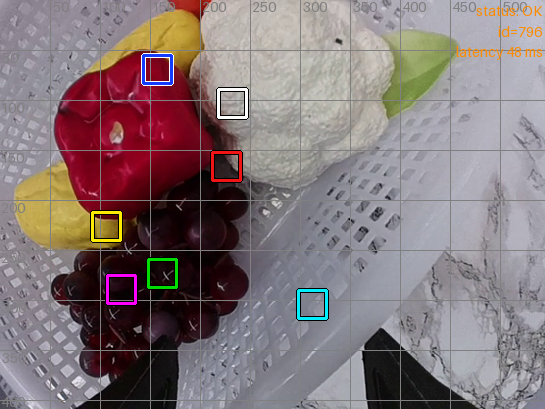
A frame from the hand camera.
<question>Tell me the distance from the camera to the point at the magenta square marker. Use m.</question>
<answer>0.133</answer>
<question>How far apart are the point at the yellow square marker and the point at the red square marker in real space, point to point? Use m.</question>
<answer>0.084</answer>
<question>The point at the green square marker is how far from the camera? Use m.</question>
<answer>0.132</answer>
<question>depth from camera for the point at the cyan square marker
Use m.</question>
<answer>0.105</answer>
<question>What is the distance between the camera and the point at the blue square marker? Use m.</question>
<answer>0.111</answer>
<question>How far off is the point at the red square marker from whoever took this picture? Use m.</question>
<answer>0.188</answer>
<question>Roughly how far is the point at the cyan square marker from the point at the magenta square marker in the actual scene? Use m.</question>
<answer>0.096</answer>
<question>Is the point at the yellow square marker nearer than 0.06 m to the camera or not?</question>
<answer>Nope</answer>
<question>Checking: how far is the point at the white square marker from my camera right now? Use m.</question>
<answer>0.131</answer>
